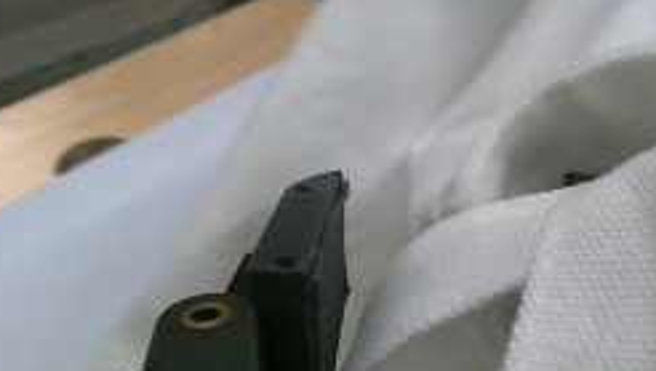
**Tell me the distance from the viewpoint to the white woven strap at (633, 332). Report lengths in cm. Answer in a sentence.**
The distance between the camera and the white woven strap at (633, 332) comes out to 6.3 centimeters.

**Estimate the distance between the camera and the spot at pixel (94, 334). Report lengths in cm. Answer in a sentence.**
The estimated depth of the spot at pixel (94, 334) from the camera is 26.8 centimeters.

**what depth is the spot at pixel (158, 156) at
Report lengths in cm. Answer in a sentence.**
From where the picture was taken, the spot at pixel (158, 156) is about 35.0 centimeters away.

